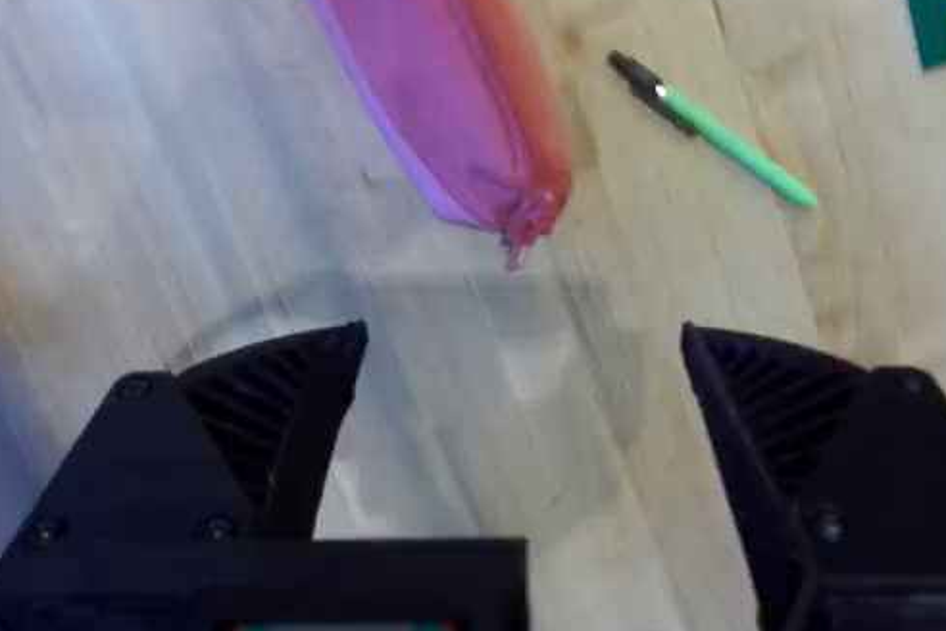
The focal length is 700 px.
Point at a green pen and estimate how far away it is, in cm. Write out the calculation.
Location: (720, 133)
Endpoints: (609, 59), (813, 207)
Size in pixels = sqrt((813 - 609)^2 + (207 - 59)^2) = 252 px
Actual size ≈ 14.4 cm
Distance = focal length * actual size / size in pixels = 700 * 14.4 / 252 = 40.0 cm
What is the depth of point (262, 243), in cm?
35.3
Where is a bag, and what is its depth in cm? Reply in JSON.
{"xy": [435, 77], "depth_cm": 28.8}
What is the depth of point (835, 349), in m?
0.418
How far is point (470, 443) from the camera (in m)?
0.381
